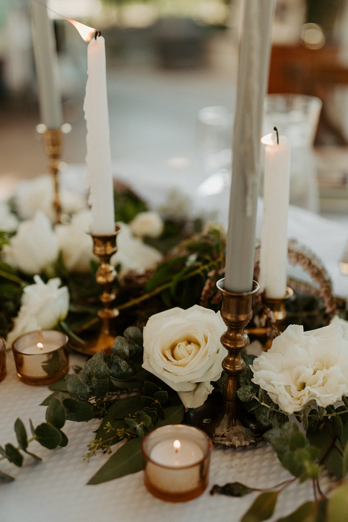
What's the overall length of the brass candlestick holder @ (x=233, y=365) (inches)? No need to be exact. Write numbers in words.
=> Six inches
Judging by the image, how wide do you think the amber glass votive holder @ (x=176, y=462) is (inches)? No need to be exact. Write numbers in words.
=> Two inches
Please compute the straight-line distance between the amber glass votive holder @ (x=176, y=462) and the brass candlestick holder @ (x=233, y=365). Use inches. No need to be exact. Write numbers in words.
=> Four inches
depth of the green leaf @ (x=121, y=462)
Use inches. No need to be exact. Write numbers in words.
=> Twenty-three inches
